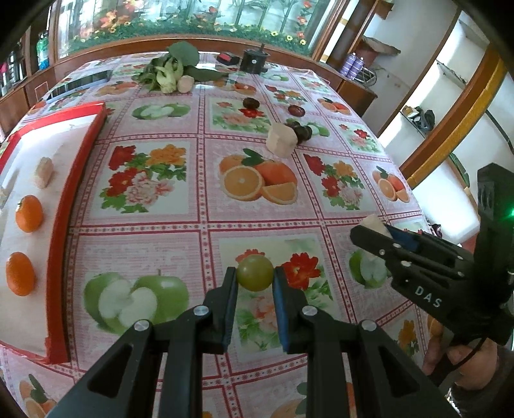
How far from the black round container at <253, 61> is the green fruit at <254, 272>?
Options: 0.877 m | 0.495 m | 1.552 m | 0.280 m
0.495 m

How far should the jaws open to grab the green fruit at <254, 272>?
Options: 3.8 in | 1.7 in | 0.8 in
0.8 in

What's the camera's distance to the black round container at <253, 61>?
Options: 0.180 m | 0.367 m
0.367 m

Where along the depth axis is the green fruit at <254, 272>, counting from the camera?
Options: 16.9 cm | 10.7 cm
10.7 cm

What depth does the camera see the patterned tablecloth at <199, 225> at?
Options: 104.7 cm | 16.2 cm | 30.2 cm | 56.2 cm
16.2 cm

